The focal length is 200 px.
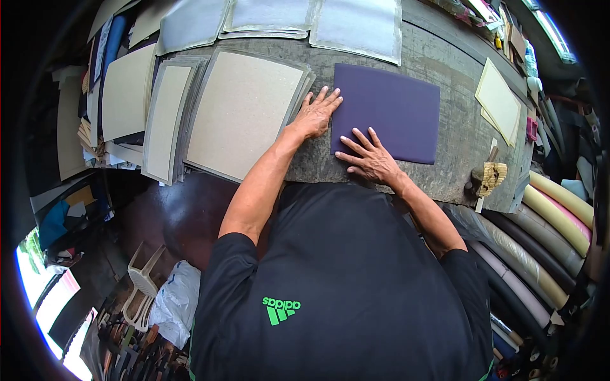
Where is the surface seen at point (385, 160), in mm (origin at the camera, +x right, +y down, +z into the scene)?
(187, -101, 465)

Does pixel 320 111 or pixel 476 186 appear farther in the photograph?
pixel 476 186

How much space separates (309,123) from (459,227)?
152.6 cm

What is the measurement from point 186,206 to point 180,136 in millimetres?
1244

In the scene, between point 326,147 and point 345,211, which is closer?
point 345,211

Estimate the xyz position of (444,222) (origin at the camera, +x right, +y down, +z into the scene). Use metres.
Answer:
(0.274, 0.046, 0.334)

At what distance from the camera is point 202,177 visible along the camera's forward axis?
136.7 centimetres

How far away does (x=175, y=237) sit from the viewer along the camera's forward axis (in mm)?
1477

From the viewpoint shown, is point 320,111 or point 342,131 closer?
point 320,111

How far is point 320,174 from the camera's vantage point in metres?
0.533

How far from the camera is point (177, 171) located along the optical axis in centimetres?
45.1

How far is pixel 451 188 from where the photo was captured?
550 mm

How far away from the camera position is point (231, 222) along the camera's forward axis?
0.302 m

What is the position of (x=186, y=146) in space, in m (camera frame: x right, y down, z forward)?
(-0.345, -0.148, 0.440)

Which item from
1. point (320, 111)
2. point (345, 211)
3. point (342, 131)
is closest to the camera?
point (345, 211)

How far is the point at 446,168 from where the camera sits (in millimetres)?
522

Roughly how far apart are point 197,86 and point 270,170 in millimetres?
331

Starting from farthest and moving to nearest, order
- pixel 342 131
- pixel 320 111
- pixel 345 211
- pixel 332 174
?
pixel 332 174
pixel 342 131
pixel 320 111
pixel 345 211

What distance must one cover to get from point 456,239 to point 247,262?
1.257 feet

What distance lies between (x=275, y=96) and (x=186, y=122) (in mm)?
251

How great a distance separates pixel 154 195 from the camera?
1.309m

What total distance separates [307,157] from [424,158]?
0.352 m

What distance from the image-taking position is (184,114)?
387 mm
